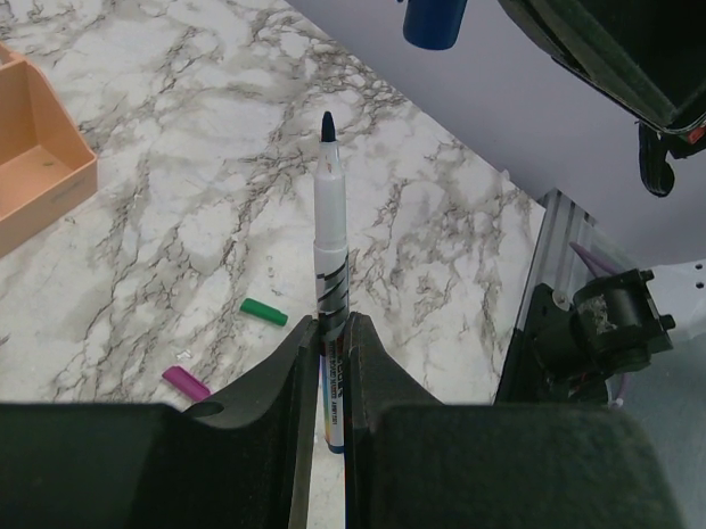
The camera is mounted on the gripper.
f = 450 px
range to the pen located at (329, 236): 126 mm
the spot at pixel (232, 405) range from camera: 76 mm
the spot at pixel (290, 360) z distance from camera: 103 mm
